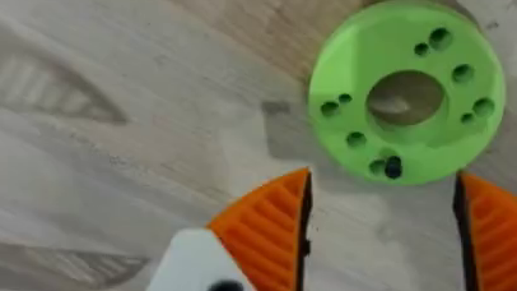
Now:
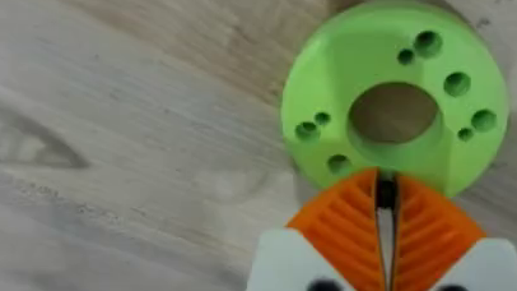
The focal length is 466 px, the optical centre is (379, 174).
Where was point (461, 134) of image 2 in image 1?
[463, 118]
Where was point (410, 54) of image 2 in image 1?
[425, 47]
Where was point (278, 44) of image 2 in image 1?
[312, 27]
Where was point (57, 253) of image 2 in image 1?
[87, 199]
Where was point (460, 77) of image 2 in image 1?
[466, 68]
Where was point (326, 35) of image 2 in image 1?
[356, 26]
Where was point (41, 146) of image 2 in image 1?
[86, 100]
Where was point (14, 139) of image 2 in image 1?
[62, 92]
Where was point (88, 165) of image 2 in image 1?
[127, 121]
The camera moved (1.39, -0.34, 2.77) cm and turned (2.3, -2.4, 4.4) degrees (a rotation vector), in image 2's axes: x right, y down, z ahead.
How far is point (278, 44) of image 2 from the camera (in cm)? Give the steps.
Match in image 1: (312, 27)
Lens distortion: small
Without the rotation = (312, 27) rotated by (-2.3, 2.4, -4.4) degrees = (322, 53)
Shift in x = 322 - 278 = 44 px
Pixels from centre = 322 - 379 = -57 px
Depth = (focal length * move right - pixels from centre * move ahead) / shift = (466 * 1.39 - (-57) * 2.77) / 44 = (647.74 - (-157.89)) / 44 = 805.63 / 44 = 18.3 cm
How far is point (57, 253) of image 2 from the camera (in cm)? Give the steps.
Match in image 1: (87, 199)
Lens distortion: small
Without the rotation = (87, 199) rotated by (-2.3, 2.4, -4.4) degrees = (116, 238)
Shift in x = 116 - 57 = 59 px
Pixels from centre = 116 - 379 = -263 px
Depth = (focal length * move right - pixels from centre * move ahead) / shift = (466 * 1.39 - (-263) * 2.77) / 59 = (647.74 - (-728.51)) / 59 = 1376.25 / 59 = 23.3 cm
